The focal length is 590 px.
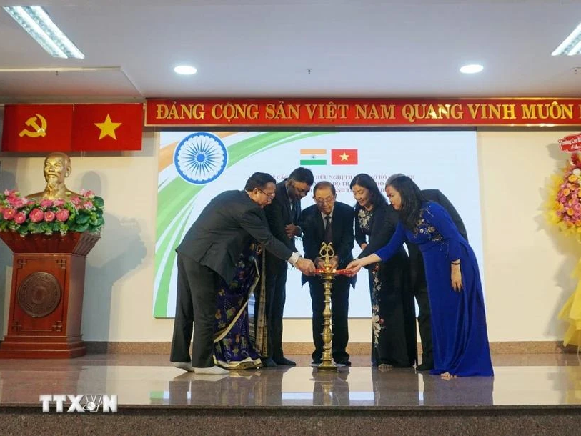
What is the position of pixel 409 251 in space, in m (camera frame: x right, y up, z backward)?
(0.77, -0.22, -3.82)

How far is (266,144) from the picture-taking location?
19.6 feet

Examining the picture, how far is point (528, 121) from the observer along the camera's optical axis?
19.3 feet

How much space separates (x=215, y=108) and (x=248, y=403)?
4.15m

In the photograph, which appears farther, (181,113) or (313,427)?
(181,113)

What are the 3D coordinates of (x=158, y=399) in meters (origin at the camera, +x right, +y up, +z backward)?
(-0.53, -0.74, -2.37)

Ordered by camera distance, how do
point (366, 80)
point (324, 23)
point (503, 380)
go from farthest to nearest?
point (366, 80) → point (324, 23) → point (503, 380)

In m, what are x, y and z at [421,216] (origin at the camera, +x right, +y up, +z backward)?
(0.75, 0.01, -3.37)

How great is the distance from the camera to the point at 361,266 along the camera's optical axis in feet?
11.9

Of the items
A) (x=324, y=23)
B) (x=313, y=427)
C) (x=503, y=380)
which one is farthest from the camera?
(x=324, y=23)

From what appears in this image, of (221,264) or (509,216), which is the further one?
(509,216)

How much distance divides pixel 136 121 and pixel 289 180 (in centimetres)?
250

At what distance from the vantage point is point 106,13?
4270 millimetres

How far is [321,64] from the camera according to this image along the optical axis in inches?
204

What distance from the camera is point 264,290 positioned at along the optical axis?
4.01 meters

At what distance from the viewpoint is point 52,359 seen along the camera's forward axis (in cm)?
490

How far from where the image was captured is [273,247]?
357 centimetres

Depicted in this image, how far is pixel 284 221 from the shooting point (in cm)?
408

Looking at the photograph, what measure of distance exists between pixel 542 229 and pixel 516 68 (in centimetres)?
167

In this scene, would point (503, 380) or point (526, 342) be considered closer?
point (503, 380)

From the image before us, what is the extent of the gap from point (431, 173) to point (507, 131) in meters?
0.94

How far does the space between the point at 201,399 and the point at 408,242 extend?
1.90 m

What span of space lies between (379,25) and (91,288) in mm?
3724
